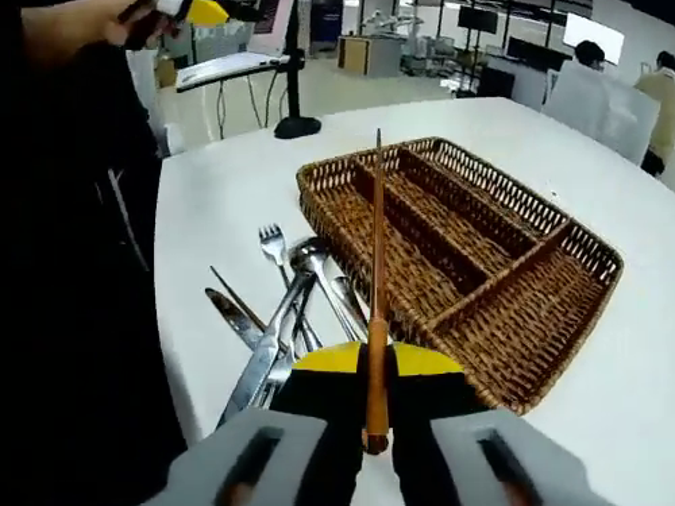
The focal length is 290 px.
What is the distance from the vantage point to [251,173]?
17.81 inches

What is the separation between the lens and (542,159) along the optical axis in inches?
18.94

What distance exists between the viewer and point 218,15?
18.9 cm

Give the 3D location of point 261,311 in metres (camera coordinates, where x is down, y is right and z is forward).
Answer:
(0.056, -0.074, 0.264)

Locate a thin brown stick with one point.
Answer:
[378,271]

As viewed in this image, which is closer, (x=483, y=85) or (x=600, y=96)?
(x=600, y=96)

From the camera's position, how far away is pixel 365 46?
3908 mm

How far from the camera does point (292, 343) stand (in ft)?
0.780

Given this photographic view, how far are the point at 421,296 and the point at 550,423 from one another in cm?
17.6

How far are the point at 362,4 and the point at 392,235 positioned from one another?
6.912 m

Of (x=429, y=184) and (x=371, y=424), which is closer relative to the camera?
(x=371, y=424)

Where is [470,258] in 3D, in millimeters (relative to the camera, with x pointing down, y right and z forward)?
(7, 119, 237)

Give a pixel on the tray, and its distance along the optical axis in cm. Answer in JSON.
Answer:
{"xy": [330, 223], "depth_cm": 28.7}

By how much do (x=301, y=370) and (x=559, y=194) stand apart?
517 millimetres

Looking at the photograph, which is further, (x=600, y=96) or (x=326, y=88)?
(x=326, y=88)

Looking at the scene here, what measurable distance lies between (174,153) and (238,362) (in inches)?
30.18

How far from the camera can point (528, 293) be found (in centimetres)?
24.8

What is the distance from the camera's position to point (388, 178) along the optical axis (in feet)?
1.360

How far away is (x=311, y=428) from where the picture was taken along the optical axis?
0.213ft

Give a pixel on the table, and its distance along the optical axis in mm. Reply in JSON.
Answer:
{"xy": [195, 271], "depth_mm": 300}
